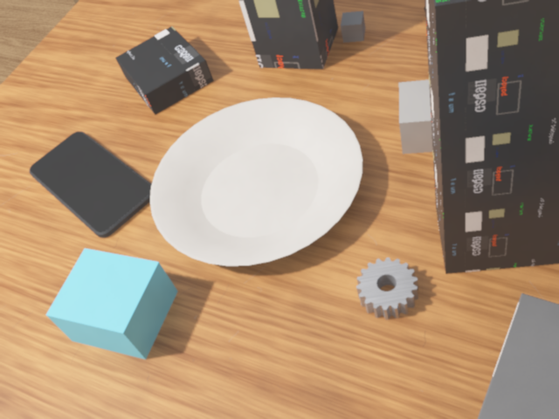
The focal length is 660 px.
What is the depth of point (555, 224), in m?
0.45
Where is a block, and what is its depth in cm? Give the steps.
Pixel: (113, 302)
Edge pixels: (67, 279), (161, 323)
Span in the image = √((161 − 67)² + (323 − 279)²) = 104 px
Real span ≈ 8.2 cm
Distance from the camera = focal length × real span / span in the image = 660 × 8.2 / 104 = 52.0 cm
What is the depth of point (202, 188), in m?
0.60
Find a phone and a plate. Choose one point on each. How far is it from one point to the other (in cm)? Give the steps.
Phone: pixel (92, 183), depth ≈ 63.2 cm
Plate: pixel (256, 182), depth ≈ 59.3 cm
Gap in the image plane ≈ 15.9 cm
Depth gap = 63.2 − 59.3 = 3.9 cm
Straight-line distance = √(gap in the image plane² + depth gap²) = √(15.9² + 3.9²) = 16.4 cm
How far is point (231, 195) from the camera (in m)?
0.59
